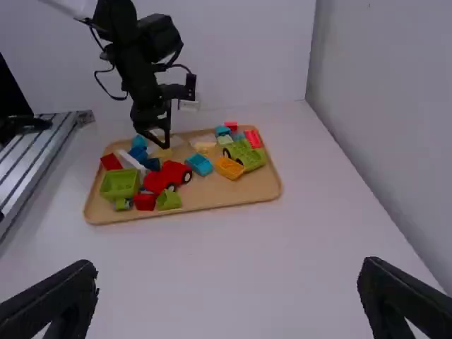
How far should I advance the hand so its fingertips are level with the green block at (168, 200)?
357 mm.
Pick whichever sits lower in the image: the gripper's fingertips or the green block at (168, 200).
The gripper's fingertips.
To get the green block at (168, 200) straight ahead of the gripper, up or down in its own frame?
Down.
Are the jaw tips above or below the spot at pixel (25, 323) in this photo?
Above.
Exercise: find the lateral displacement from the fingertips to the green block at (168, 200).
108 mm to the left.
